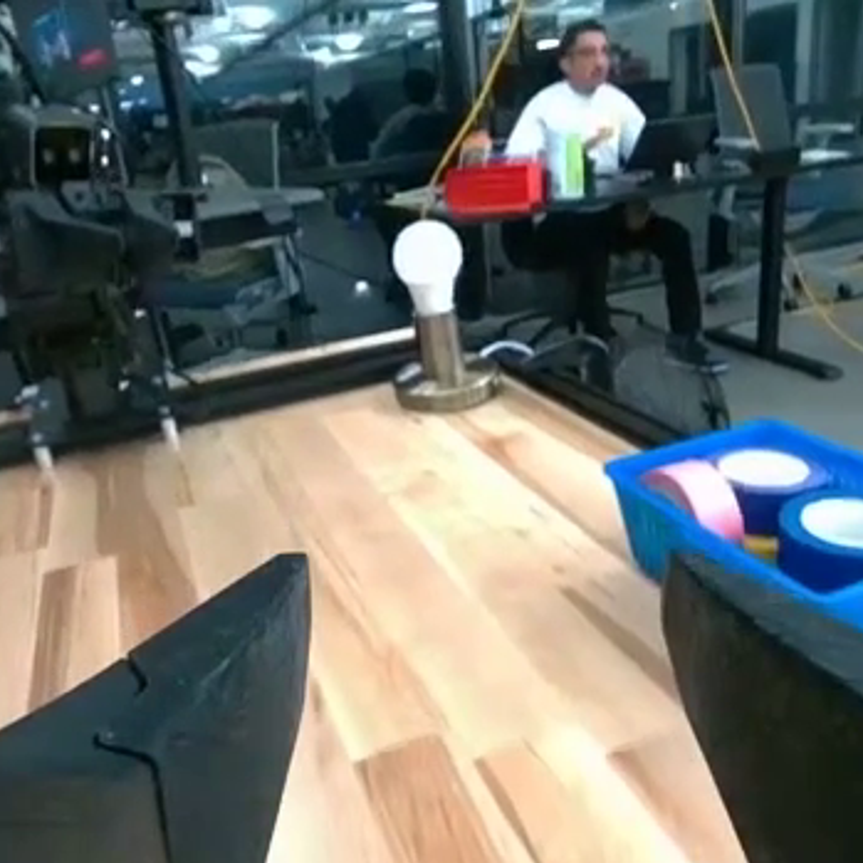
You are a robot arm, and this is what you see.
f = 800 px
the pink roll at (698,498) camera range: 380 mm.
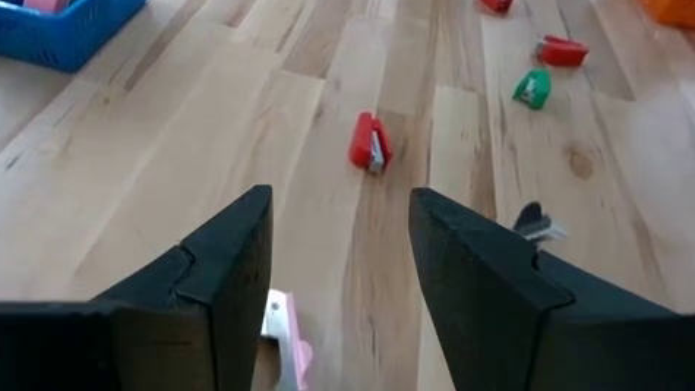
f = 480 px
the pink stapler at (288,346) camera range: 215 mm.
